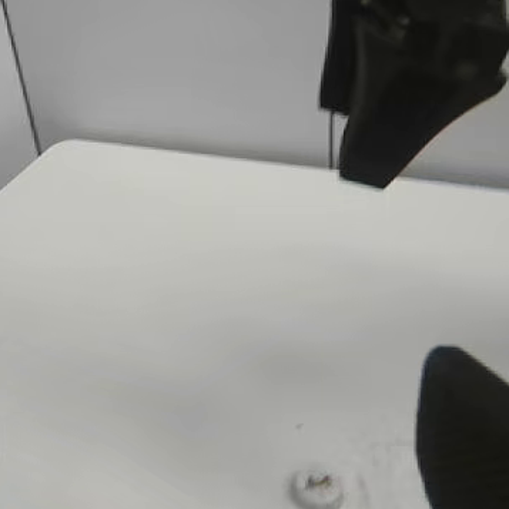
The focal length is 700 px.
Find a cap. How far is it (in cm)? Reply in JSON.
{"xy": [314, 489], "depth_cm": 43.9}
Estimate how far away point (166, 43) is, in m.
0.78
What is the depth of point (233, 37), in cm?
74.2
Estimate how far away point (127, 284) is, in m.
0.64
